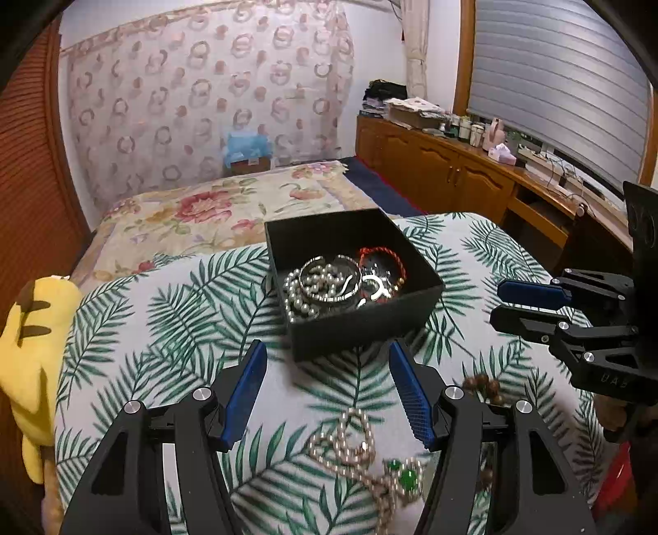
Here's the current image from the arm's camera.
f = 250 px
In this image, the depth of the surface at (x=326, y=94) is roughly 166 centimetres.
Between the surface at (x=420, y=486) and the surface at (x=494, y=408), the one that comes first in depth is the surface at (x=494, y=408).
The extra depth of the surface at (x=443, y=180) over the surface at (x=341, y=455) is 123 centimetres.
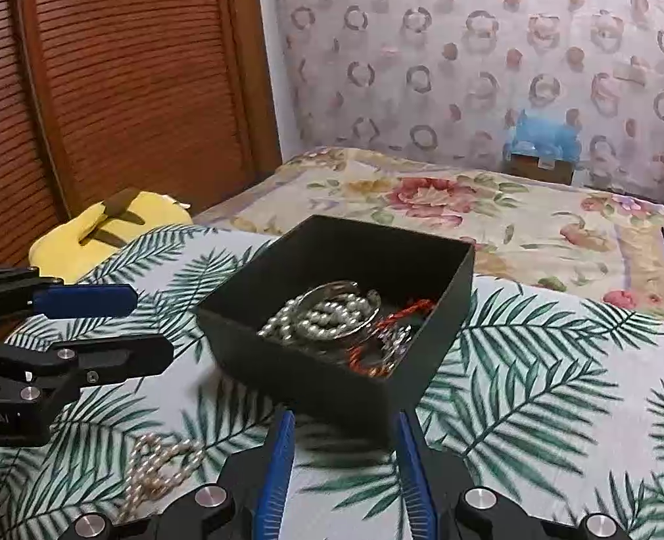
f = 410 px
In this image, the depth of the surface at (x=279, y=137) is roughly 245 centimetres.
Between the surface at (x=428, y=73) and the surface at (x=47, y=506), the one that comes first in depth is the surface at (x=47, y=506).
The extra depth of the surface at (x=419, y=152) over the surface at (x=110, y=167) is 119 centimetres.
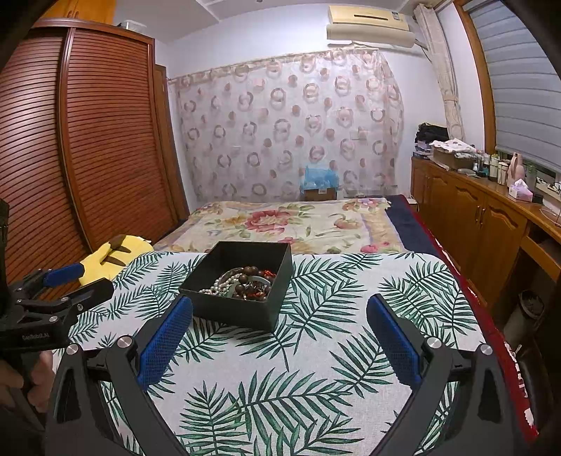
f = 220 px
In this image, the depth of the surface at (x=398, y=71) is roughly 142 centimetres.
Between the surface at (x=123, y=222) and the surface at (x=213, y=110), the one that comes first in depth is the surface at (x=123, y=222).
